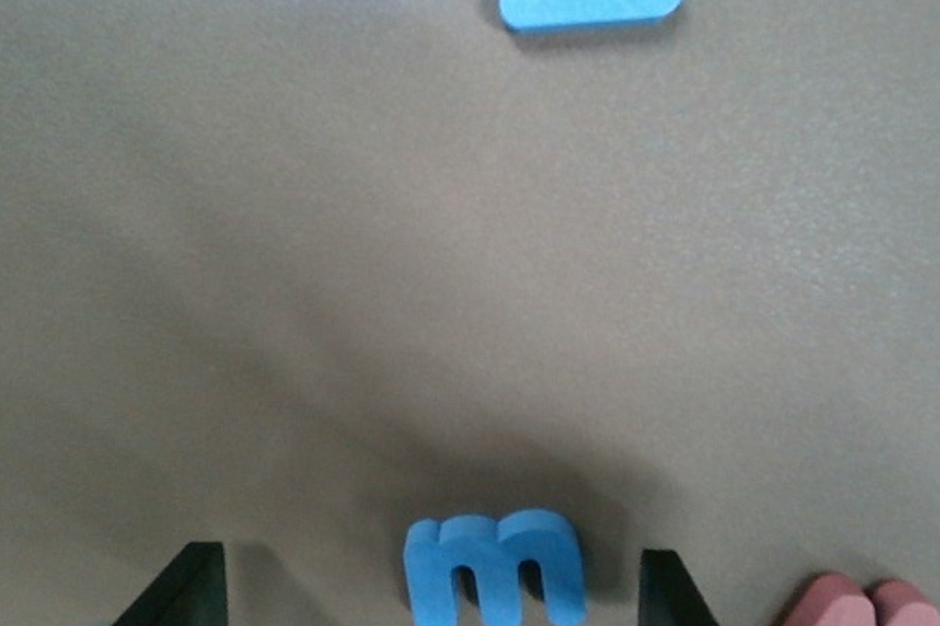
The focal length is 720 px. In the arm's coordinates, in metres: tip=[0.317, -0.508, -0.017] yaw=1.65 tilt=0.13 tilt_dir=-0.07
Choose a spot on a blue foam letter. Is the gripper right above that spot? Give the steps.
Blue foam letter: pixel (493, 547)
Going straight down, the gripper lands at: (434, 584)
Gap right in the image: about 0.014 m
Gap up in the image: about 0.018 m
Image right, in the arm's axes = (cos(yaw), sin(yaw)) = (cos(1.65), sin(1.65)) = (-0.079, 0.997)
Image up, in the arm's axes = (-sin(yaw), cos(yaw)) = (-0.997, -0.079)
Move = gap right * image right + gap up * image up = 0.014 * (-0.079, 0.997) + 0.018 * (-0.997, -0.079) = (-0.019, 0.013) m
Target = tip + move = (0.317, -0.508) + (-0.019, 0.013) = (0.298, -0.495) m
Distance to move = sqrt((-0.019)^2 + 0.013^2) = 0.023 m
Lined up (within 0.02 m)? 0.023 >= 0.02, so no
